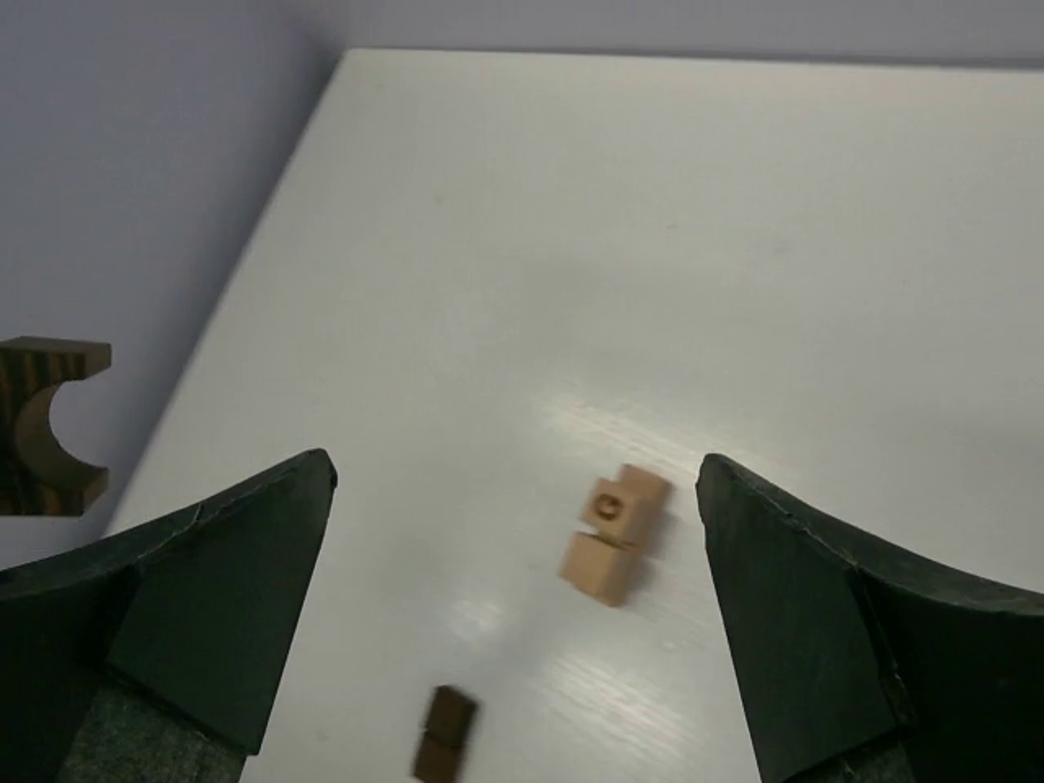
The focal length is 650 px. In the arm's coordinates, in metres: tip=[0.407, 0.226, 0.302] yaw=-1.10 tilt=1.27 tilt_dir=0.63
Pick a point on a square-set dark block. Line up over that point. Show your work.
Square-set dark block: at (451, 710)
Spot straight below the gripper: (750, 565)
Error right in the picture ~ -0.205 m
Error up in the picture ~ -0.091 m
Picture right, in the arm's axes = (cos(yaw), sin(yaw)) = (cos(-1.10), sin(-1.10)) = (0.454, -0.891)
Picture up, in the arm's axes = (-sin(yaw), cos(yaw)) = (0.891, 0.454)
Move = error right * picture right + error up * picture up = -0.205 * (0.454, -0.891) + (-0.091) * (0.891, 0.454) = (-0.174, 0.141) m
Goal = tip + move = (0.407, 0.226) + (-0.174, 0.141) = (0.233, 0.367) m
Length of the move = sqrt((-0.174)**2 + 0.141**2) = 0.224 m
Lined up before the move (within 0.02 m)? 0.224 >= 0.02, so no
